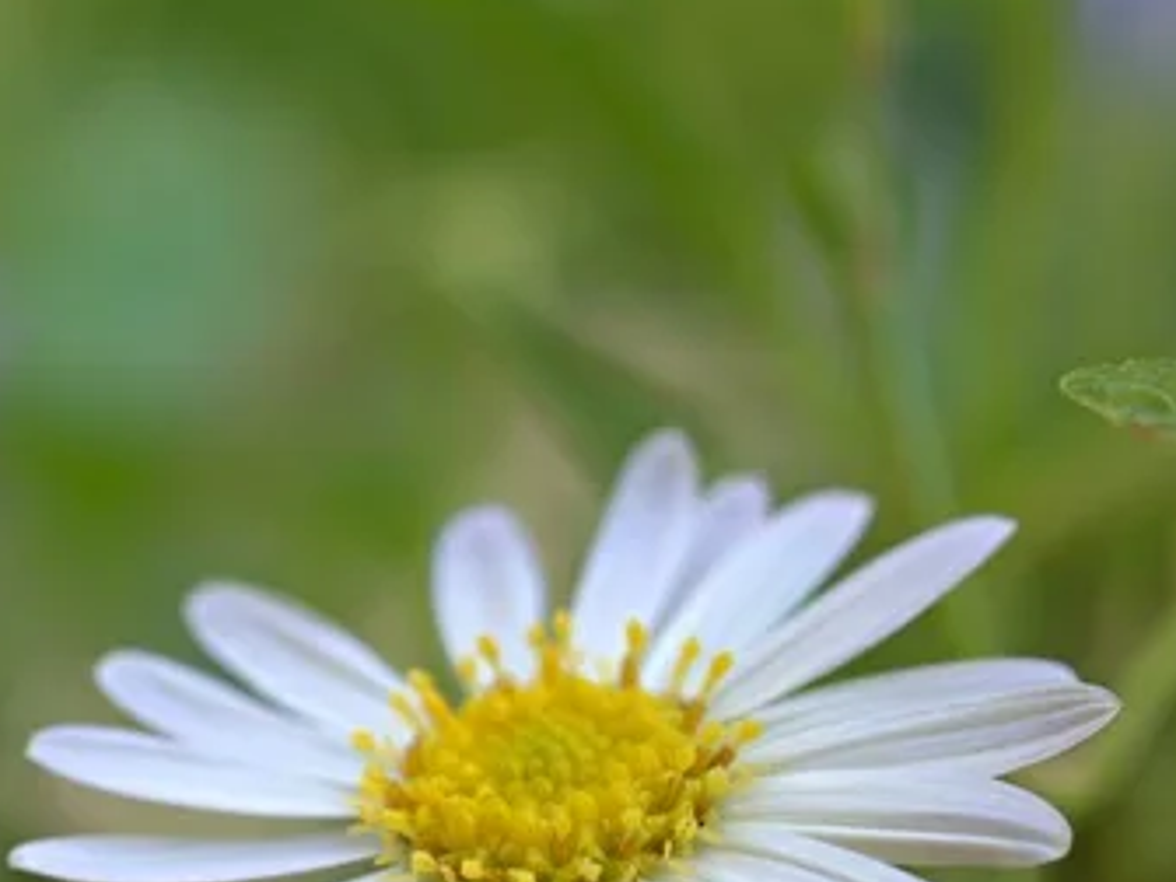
How far do you reckon the flower disc floret @ column 554, row 778 is from the white petal @ column 946, row 733?

1.2 centimeters

From this vantage point, how far off is the white daisy flower @ column 579, row 824?
A: 83.5 centimeters
B: 41.2 centimeters
C: 20.3 centimeters
D: 10.0 centimeters

D

